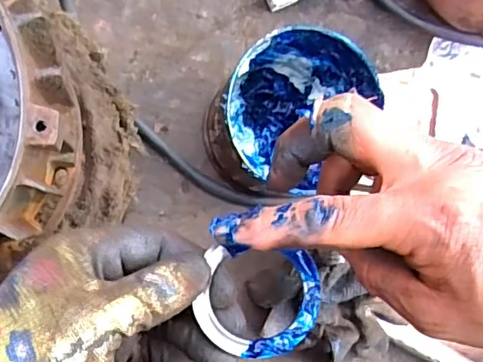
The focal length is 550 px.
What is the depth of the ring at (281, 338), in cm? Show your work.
Edges: (191, 304), (320, 304)
Actual size ≈ 6.3 cm
Size in the image = 320 − 191 = 129 px
Distance from the camera = focal length × actual size / size in the image = 550 × 6.3 / 129 = 26.9 cm
